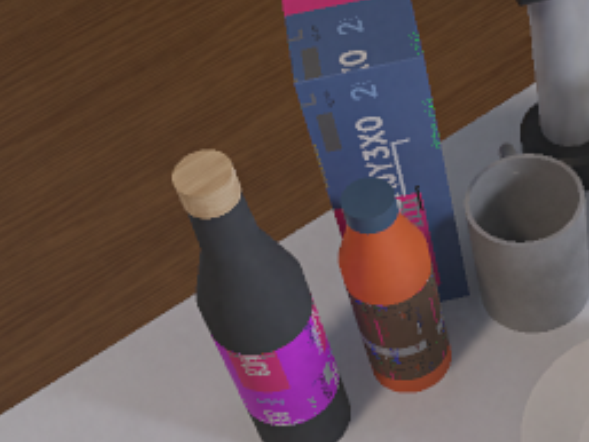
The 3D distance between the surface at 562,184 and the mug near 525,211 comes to 1.7 inches.
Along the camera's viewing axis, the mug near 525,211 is 34.0 inches out.
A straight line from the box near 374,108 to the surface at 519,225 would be 7.0 inches long.
